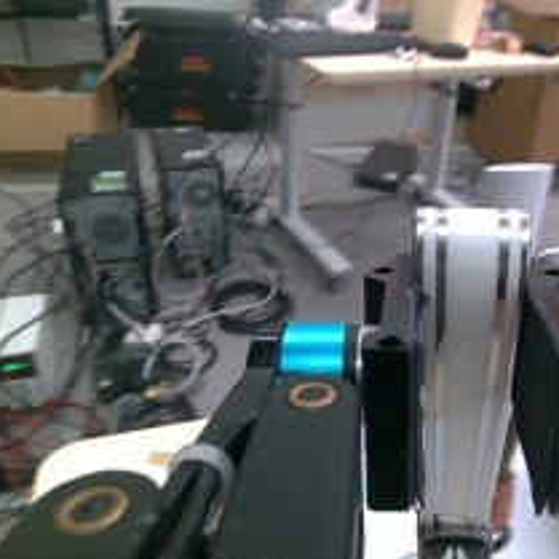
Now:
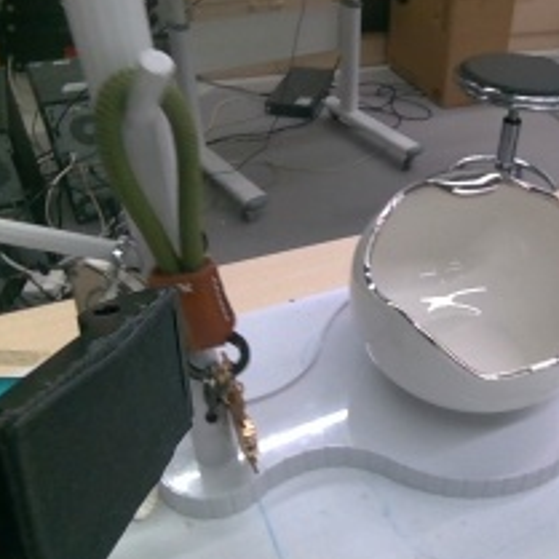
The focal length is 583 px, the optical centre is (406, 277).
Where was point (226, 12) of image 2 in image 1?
[333, 93]
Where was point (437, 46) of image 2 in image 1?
[522, 134]
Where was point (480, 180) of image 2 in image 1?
out of view
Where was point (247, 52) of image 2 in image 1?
[347, 130]
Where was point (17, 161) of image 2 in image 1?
[139, 222]
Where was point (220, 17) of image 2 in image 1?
[328, 98]
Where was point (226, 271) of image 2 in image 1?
hidden
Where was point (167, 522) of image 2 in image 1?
out of view
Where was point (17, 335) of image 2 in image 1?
hidden
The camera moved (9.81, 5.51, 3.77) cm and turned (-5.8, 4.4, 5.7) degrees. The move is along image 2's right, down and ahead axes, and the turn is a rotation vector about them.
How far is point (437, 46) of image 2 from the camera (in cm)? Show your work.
Match in image 1: (522, 134)
Lens distortion: small
With the camera's turn undone = (522, 134) rotated by (5.8, -4.4, -5.7) degrees = (461, 63)
Disparity in x = 461 - 437 = 24 px
Pixels from centre = 461 - 406 = 55 px
Depth = (focal length * move right - pixels from centre * move ahead) / disparity = (583 * 9.81 - 55 * 3.77) / 24 = (5719.23 - 207.35) / 24 = 5511.88 / 24 = 229.7 cm
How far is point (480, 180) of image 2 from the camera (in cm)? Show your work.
Match in image 1: out of view, so can't triangulate
Depth ~ 31.4 cm
